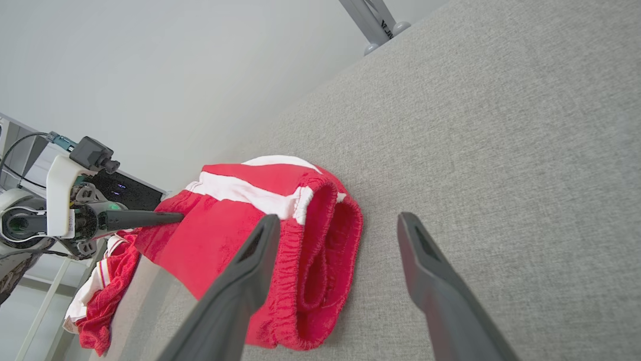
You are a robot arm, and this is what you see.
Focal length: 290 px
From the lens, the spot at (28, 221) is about 32.0 cm away.
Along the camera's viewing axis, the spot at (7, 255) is 31.5 cm out.
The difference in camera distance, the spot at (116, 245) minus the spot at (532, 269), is 44.6 cm.
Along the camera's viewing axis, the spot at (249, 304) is 7.9 cm out.
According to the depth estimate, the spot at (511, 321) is 12.3 cm from the camera.
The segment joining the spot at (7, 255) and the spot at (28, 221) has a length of 4.3 cm.
